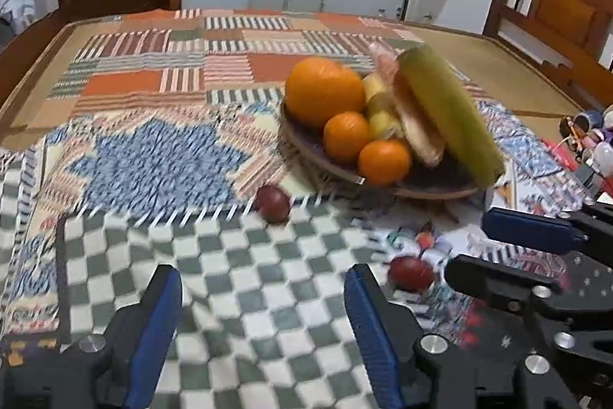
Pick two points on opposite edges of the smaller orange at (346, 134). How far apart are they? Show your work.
True size ≈ 3.9 cm
Endpoints: (330, 157), (361, 114)
Apparent size = √((361 - 330)² + (157 - 114)²) = 53 px
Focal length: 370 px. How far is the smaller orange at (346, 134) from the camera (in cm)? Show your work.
Depth = focal length × true size / apparent size = 370 × 3.9 / 53 = 27.2 cm
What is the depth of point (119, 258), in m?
0.19
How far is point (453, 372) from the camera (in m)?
0.06
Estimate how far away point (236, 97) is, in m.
0.74
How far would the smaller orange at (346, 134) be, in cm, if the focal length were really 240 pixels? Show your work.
Depth = focal length × true size / apparent size = 240 × 3.9 / 53 = 17.7 cm
